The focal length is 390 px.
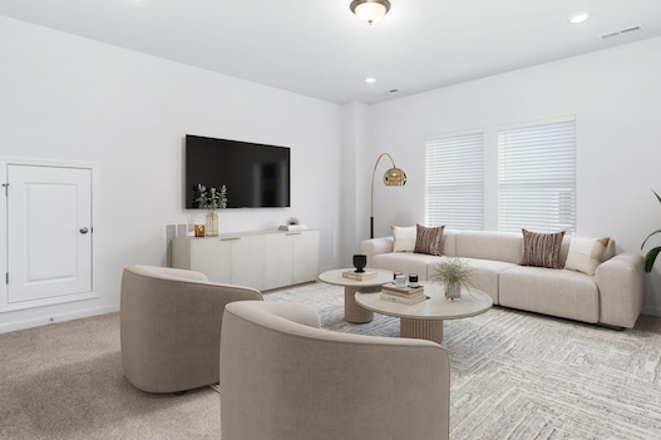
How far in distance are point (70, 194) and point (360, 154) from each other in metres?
3.95

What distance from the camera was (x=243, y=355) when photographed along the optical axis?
1374 millimetres

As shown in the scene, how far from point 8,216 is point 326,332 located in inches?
146

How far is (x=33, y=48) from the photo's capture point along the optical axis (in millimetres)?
3694

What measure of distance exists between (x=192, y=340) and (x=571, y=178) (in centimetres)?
424

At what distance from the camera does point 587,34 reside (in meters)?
3.55

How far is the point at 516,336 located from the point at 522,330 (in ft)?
0.65

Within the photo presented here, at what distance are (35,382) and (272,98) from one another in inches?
162

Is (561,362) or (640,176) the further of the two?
(640,176)

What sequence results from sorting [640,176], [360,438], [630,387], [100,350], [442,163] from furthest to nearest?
1. [442,163]
2. [640,176]
3. [100,350]
4. [630,387]
5. [360,438]

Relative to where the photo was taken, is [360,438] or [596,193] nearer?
[360,438]

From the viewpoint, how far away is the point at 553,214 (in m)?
4.46

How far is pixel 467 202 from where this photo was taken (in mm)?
5280

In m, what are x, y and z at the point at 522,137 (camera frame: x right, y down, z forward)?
(2.42, -1.04, 4.67)

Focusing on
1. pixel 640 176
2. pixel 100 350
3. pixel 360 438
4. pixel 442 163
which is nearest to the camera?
pixel 360 438

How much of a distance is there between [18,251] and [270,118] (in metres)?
3.16

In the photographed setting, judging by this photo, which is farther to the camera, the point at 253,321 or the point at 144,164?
the point at 144,164

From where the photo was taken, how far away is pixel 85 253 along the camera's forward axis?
4058 millimetres

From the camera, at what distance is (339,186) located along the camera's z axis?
6.48 m

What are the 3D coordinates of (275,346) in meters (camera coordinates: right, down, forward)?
(-0.17, 0.40, 1.26)

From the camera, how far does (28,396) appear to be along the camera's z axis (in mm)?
2474

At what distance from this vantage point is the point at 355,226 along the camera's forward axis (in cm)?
628

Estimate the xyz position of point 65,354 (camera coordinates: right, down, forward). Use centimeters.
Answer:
(-197, 100, 312)
